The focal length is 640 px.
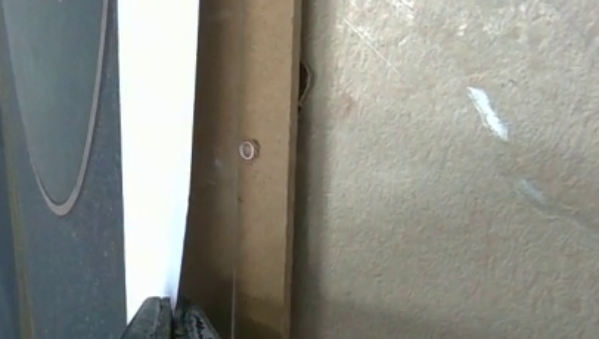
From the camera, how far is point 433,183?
118mm

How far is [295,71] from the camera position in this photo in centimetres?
12.5

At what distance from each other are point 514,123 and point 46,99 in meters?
0.129

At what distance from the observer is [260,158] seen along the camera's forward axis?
132mm

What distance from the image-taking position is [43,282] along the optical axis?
20.0 centimetres

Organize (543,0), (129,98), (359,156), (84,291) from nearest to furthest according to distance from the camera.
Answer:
(543,0), (359,156), (129,98), (84,291)

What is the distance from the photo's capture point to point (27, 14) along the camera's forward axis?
7.04 inches

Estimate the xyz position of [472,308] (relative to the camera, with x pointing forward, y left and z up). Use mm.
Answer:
(117, -29, -24)

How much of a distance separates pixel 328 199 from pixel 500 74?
0.040 meters

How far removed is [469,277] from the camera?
11.7 centimetres

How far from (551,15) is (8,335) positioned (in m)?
0.208

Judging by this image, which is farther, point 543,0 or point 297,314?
point 297,314

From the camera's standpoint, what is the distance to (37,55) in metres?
0.179

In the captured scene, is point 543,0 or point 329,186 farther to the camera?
point 329,186

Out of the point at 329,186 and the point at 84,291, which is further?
the point at 84,291

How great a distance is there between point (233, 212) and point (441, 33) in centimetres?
5.6

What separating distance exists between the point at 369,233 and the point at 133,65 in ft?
0.229

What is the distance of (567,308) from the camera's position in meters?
0.108

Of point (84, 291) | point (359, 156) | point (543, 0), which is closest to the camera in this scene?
point (543, 0)

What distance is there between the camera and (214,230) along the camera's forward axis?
0.143m

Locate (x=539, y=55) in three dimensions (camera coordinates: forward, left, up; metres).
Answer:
(0.104, -0.035, 0.017)

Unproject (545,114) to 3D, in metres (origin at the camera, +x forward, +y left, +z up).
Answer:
(0.105, -0.036, 0.008)
